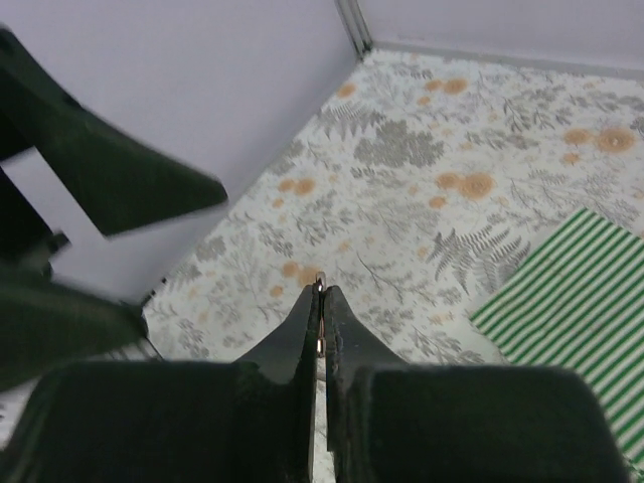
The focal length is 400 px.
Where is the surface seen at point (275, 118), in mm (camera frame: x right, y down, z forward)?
(-102, -260, 800)

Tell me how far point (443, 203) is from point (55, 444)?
1.812 feet

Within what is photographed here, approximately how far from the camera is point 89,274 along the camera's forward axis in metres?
0.677

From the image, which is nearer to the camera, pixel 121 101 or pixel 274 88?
pixel 121 101

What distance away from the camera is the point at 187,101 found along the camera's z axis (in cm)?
66.7

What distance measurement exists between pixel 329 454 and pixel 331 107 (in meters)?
0.766

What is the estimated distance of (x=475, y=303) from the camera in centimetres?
45.6

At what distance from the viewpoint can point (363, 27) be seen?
82.5 cm

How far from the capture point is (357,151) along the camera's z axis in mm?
671

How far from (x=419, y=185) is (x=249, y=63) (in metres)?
0.392

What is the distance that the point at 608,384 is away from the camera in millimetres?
357

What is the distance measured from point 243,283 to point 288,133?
35.2 cm

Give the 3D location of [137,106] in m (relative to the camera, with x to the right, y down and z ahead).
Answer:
(-0.297, -0.221, 0.617)

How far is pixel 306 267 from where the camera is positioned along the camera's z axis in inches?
23.08

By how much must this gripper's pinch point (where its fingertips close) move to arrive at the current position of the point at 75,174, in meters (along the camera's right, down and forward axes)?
(-0.111, -0.051, 0.025)

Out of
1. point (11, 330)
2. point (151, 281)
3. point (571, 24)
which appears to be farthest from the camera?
point (151, 281)

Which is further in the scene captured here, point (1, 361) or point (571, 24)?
point (571, 24)

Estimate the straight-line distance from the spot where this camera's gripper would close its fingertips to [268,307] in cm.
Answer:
43.9

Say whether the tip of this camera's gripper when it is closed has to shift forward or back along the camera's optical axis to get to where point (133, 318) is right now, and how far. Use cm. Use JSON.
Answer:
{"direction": "back", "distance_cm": 4.2}

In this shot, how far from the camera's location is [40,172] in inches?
22.26

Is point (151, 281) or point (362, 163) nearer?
point (362, 163)

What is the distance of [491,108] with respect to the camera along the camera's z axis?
60.1cm

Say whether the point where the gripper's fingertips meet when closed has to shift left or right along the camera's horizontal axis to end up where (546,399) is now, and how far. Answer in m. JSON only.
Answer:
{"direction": "right", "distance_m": 0.019}

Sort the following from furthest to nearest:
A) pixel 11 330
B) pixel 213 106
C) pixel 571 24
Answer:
pixel 213 106 > pixel 571 24 > pixel 11 330

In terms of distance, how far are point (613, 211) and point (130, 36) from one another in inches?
26.89

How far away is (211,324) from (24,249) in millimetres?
442

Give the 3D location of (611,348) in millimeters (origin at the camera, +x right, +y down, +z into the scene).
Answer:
(271, 97, 369)
